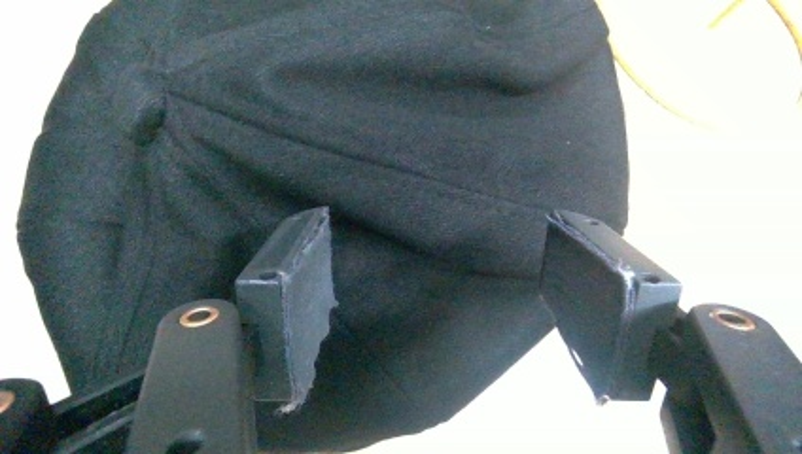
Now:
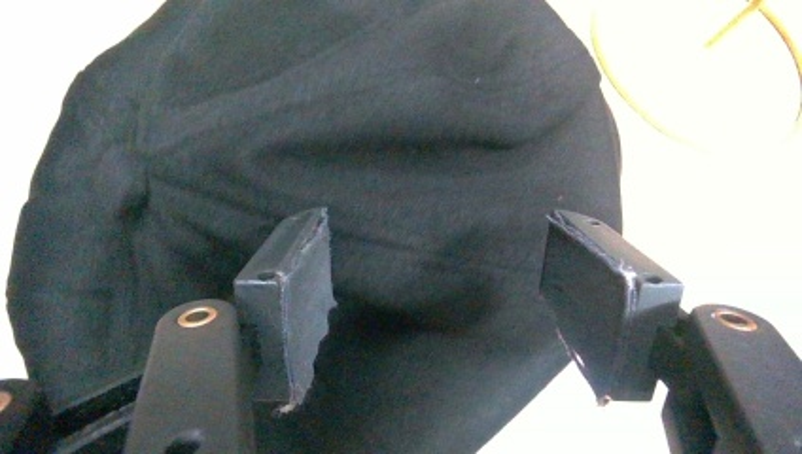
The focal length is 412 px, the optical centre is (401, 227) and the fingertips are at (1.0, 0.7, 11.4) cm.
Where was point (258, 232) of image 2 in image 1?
[272, 152]
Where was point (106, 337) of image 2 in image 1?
[117, 263]
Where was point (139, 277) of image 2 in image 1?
[151, 204]
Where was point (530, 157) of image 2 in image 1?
[538, 104]
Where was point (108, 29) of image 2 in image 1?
out of view
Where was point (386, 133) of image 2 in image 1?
[399, 63]
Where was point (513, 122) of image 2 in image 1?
[524, 65]
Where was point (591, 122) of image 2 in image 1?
[599, 74]
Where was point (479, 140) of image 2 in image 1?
[490, 81]
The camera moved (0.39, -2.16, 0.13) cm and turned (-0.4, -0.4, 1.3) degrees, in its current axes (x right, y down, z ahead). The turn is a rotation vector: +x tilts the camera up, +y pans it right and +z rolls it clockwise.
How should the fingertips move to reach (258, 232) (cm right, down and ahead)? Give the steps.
Same point in image 1: (272, 152)
Lens distortion: small
Corrected for the turn = (272, 152) rotated by (0.4, 0.4, -1.3) degrees = (273, 152)
Shift in y = 152 - 232 = -80 px
Pixels from centre = 152 - 227 = -75 px
Depth = (focal length * move down - pixels from centre * move ahead) / shift = (412 * (-2.16) - (-75) * 0.13) / (-80) = (-889.92 - (-9.75)) / (-80) = -880.17 / (-80) = 11.0 cm
Right of the camera = (x - centre x) * depth / focal length = (258 - 401) * 11.0 / 412 = -3.8 cm
Down from the camera = (y - centre y) * depth / focal length = (232 - 227) * 11.0 / 412 = 0.1 cm
From the fingertips = (right, down, depth) - fingertips = (-3.8, 0.1, 11.0) - (1.0, 0.7, 11.4) = (-4.8, -0.6, -0.4) cm
Is that point where the fingertips would close? maybe
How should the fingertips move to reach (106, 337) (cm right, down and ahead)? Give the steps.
Same point in image 1: (117, 263)
Lens distortion: small
Corrected for the turn = (117, 263) rotated by (0.4, 0.4, -1.3) degrees = (122, 266)
Shift in y = 266 - 337 = -71 px
Pixels from centre = 266 - 227 = 39 px
Depth = (focal length * move down - pixels from centre * move ahead) / shift = (412 * (-2.16) - 39 * 0.13) / (-71) = (-889.92 - 5.07) / (-71) = -894.99 / (-71) = 12.6 cm
Right of the camera = (x - centre x) * depth / focal length = (106 - 401) * 12.6 / 412 = -9.0 cm
Down from the camera = (y - centre y) * depth / focal length = (337 - 227) * 12.6 / 412 = 3.4 cm
From the fingertips = (right, down, depth) - fingertips = (-9.0, 3.4, 12.6) - (1.0, 0.7, 11.4) = (-10.0, 2.7, 1.2) cm
Is that point where the fingertips would close? no
